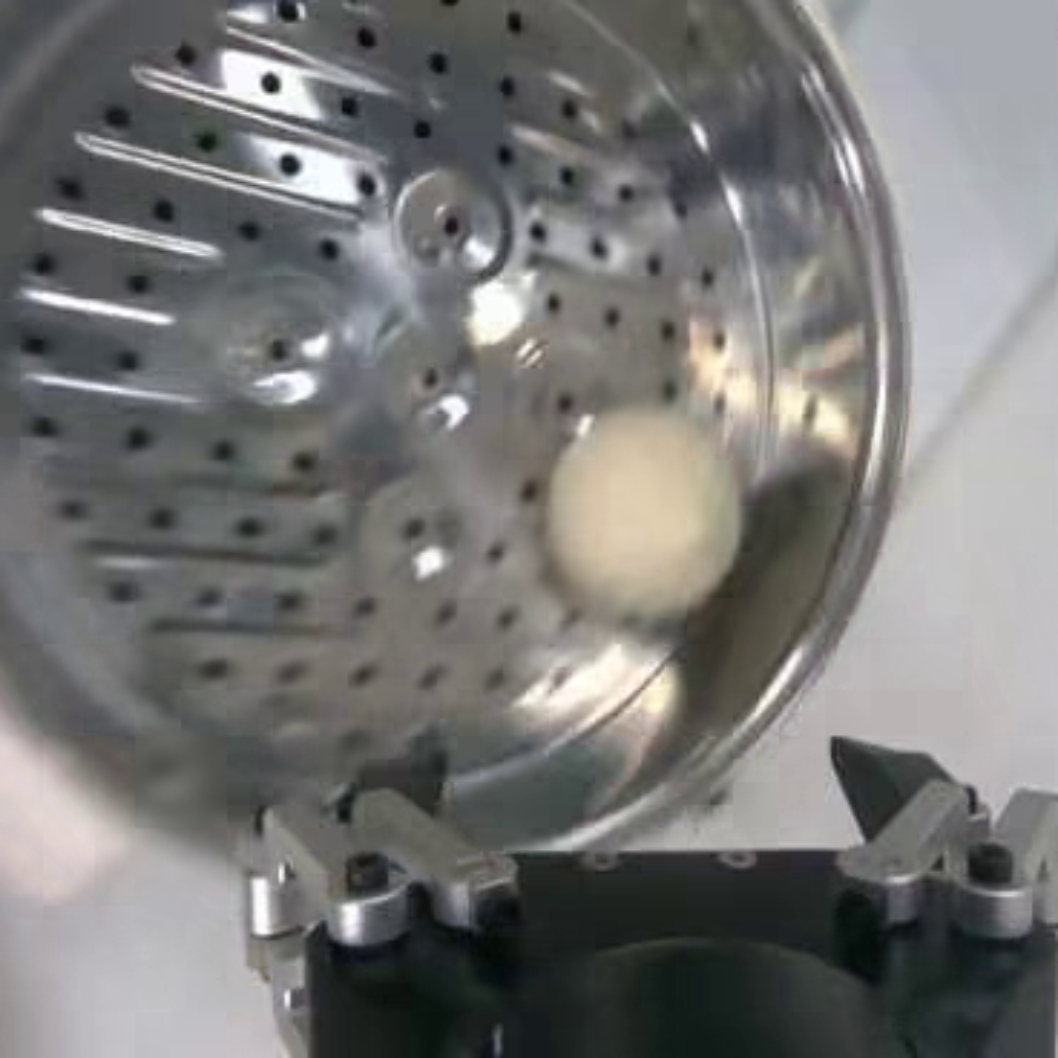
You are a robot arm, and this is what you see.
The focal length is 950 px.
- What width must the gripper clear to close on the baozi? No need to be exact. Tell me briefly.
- About 7cm.
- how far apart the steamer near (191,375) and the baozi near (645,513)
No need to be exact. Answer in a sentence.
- The distance is about 15cm.
